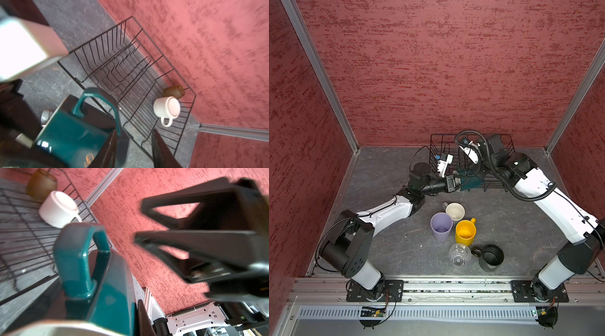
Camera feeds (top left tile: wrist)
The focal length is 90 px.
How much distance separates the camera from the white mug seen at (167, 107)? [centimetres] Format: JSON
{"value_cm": 37.3}
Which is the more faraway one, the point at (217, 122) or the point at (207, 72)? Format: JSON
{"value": "point at (217, 122)"}
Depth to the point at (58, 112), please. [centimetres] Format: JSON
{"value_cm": 9.8}
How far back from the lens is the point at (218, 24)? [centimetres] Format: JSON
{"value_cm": 28.7}
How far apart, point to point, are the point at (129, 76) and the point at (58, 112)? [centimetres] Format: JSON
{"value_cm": 35.9}
